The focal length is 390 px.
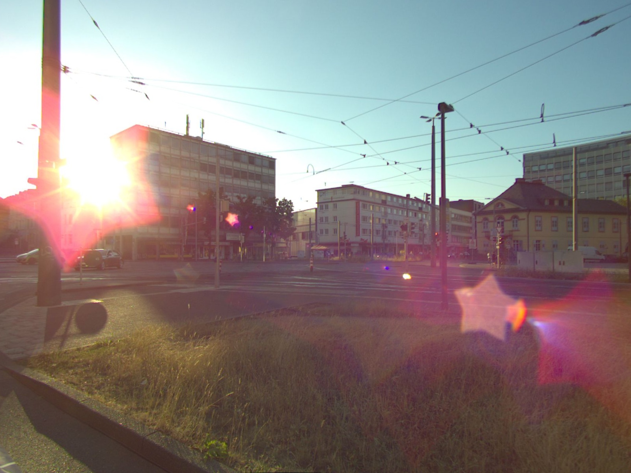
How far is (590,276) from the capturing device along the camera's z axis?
65.3ft

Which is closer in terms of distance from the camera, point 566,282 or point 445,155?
point 445,155

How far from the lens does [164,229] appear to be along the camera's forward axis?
59.4m

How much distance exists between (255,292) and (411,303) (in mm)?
4974

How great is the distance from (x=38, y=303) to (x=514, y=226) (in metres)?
77.1

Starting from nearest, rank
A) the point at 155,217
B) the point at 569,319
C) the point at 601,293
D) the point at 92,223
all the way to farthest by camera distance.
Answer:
the point at 569,319, the point at 601,293, the point at 155,217, the point at 92,223

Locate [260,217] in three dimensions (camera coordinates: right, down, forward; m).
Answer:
(-9.37, -3.17, 66.09)

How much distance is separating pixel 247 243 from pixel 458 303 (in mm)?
64533

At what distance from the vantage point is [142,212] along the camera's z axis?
5674 cm

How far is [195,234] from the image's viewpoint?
59.6 m

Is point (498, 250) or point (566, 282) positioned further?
point (498, 250)

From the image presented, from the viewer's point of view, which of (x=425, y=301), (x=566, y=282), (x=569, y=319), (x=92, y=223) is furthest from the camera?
(x=92, y=223)

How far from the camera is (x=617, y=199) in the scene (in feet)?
275

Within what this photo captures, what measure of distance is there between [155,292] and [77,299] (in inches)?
92.2

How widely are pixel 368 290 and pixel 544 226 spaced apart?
71034 mm

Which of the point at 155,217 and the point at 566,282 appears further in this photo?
the point at 155,217

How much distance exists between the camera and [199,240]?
6453 centimetres

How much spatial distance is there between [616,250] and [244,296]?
8810 centimetres

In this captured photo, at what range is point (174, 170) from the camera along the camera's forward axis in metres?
61.1

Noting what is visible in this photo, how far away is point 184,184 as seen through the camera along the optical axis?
62453mm

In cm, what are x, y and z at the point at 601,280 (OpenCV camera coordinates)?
(1308, 199, 1915)

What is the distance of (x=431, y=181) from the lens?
38.9m

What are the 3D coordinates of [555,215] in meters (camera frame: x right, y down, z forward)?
(42.60, -3.68, 73.78)
